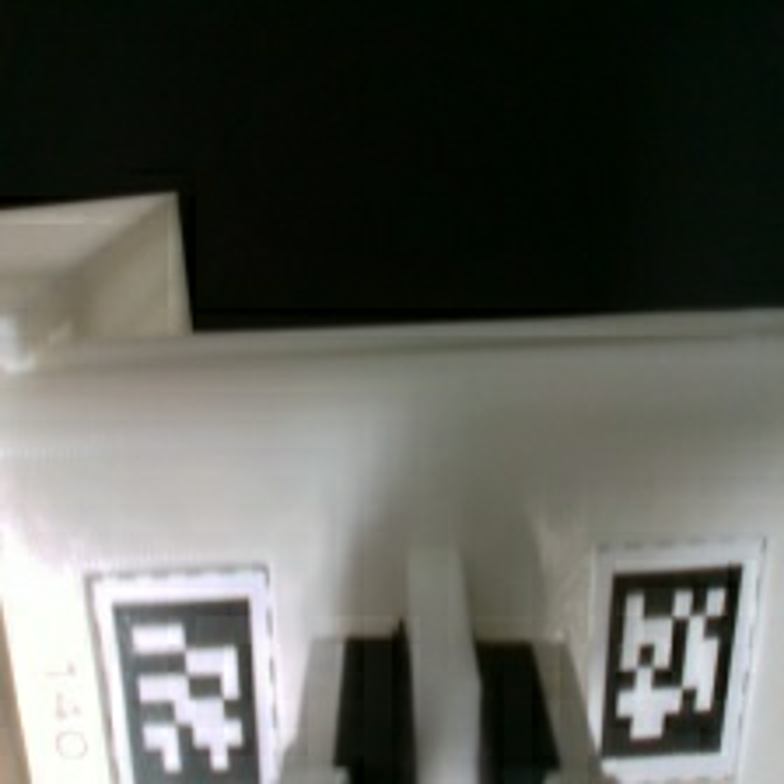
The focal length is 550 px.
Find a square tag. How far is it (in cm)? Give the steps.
Location: (190, 666)
Opposite edges: (106, 682), (270, 675)
Apparent size = √((270 − 106)² + (682 − 675)²) = 164 px
Actual size ≈ 2.5 cm
Distance = focal length × actual size ÷ apparent size = 550 × 2.5 ÷ 164 = 8.4 cm
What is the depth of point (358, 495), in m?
0.079
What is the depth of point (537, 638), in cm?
8.4
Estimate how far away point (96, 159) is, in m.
0.128
